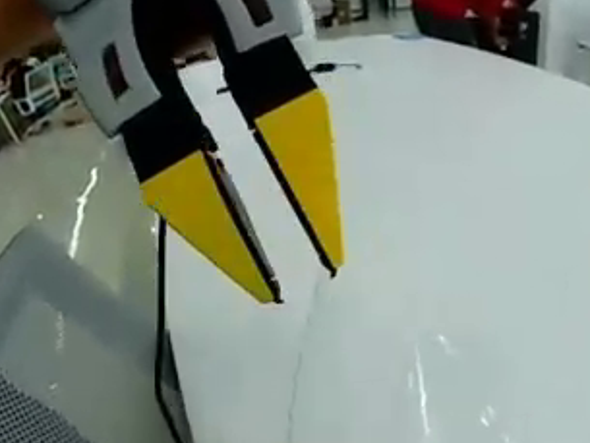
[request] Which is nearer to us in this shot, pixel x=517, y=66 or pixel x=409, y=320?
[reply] Pixel x=409, y=320
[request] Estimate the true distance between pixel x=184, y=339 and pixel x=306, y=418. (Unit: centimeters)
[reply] 14 cm
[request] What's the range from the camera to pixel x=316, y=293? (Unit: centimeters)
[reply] 38 cm
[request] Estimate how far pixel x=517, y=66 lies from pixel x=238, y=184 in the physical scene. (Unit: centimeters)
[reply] 109 cm
